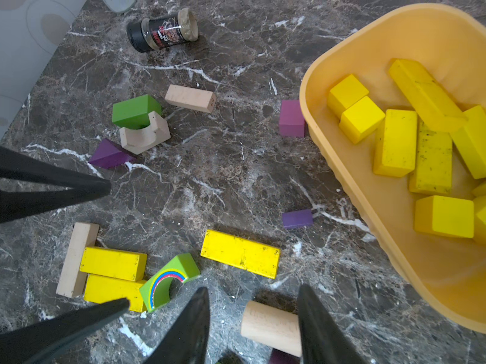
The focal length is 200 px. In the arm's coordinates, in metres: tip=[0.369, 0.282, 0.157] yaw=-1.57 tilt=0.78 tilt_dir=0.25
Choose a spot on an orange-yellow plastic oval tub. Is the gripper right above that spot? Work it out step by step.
Orange-yellow plastic oval tub: at (482, 284)
Where the gripper would land: (283, 266)
Gap right in the picture: about 0.171 m
Gap up in the picture: about -0.008 m
Picture right, in the arm's axes = (cos(yaw), sin(yaw)) = (cos(-1.57), sin(-1.57)) = (0.001, -1.000)
Picture up, in the arm's axes = (-sin(yaw), cos(yaw)) = (1.000, 0.001)
Move = gap right * picture right + gap up * picture up = 0.171 * (0.001, -1.000) + (-0.008) * (1.000, 0.001) = (-0.008, -0.171) m
New position = tip + move = (0.369, 0.282) + (-0.008, -0.171) = (0.361, 0.111) m
Distance to move = sqrt((-0.008)^2 + (-0.171)^2) = 0.171 m
Lined up (within 0.02 m)? 0.171 >= 0.02, so no
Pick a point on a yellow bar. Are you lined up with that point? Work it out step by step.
Yellow bar: at (255, 257)
Where the gripper would land: (283, 266)
Gap right in the picture: about -0.029 m
Gap up in the picture: about 0.009 m
Picture right, in the arm's axes = (cos(yaw), sin(yaw)) = (cos(-1.57), sin(-1.57)) = (0.001, -1.000)
Picture up, in the arm's axes = (-sin(yaw), cos(yaw)) = (1.000, 0.001)
Move = gap right * picture right + gap up * picture up = -0.029 * (0.001, -1.000) + 0.009 * (1.000, 0.001) = (0.009, 0.029) m
New position = tip + move = (0.369, 0.282) + (0.009, 0.029) = (0.378, 0.311) m
Distance to move = sqrt(0.009^2 + 0.029^2) = 0.030 m
Lined up (within 0.02 m)? 0.030 >= 0.02, so no
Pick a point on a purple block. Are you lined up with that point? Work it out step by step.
Purple block: at (291, 122)
Where the gripper would land: (283, 266)
Gap right in the picture: about 0.017 m
Gap up in the picture: about 0.147 m
Picture right, in the arm's axes = (cos(yaw), sin(yaw)) = (cos(-1.57), sin(-1.57)) = (0.001, -1.000)
Picture up, in the arm's axes = (-sin(yaw), cos(yaw)) = (1.000, 0.001)
Move = gap right * picture right + gap up * picture up = 0.017 * (0.001, -1.000) + 0.147 * (1.000, 0.001) = (0.147, -0.017) m
New position = tip + move = (0.369, 0.282) + (0.147, -0.017) = (0.516, 0.265) m
Distance to move = sqrt(0.147^2 + (-0.017)^2) = 0.148 m
Lined up (within 0.02 m)? 0.148 >= 0.02, so no
